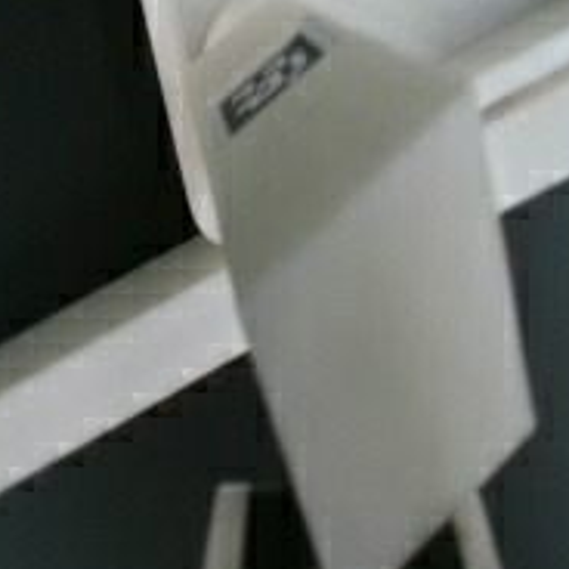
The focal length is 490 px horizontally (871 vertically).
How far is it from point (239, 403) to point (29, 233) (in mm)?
91

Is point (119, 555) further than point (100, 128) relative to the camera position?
Yes

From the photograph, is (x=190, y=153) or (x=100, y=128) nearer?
(x=190, y=153)

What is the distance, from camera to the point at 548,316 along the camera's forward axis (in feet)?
0.724

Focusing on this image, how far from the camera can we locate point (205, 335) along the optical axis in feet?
0.583

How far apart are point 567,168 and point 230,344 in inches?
5.06

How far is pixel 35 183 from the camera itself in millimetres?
190

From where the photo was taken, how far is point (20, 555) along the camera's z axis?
0.227 meters

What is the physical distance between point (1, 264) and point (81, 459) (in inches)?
2.21

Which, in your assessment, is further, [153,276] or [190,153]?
[153,276]

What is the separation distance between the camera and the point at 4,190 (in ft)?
0.623

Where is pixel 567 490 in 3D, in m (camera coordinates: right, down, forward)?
(0.145, 0.059, 0.245)

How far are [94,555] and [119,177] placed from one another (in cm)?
10.3

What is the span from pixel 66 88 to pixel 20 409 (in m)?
0.067

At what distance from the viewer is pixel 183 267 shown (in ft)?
0.612

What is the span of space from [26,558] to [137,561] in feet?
0.158

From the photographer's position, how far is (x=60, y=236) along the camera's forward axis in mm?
195

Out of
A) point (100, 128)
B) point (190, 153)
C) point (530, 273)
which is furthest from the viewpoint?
point (530, 273)

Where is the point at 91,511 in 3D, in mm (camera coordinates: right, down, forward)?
(-86, 57, 225)

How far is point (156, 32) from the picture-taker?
6.00 inches

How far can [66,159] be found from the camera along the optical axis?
0.619 feet

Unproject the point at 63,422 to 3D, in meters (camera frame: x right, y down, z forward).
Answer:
(-0.079, 0.028, 0.181)

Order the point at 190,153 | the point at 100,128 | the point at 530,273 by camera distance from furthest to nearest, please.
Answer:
the point at 530,273 > the point at 100,128 > the point at 190,153
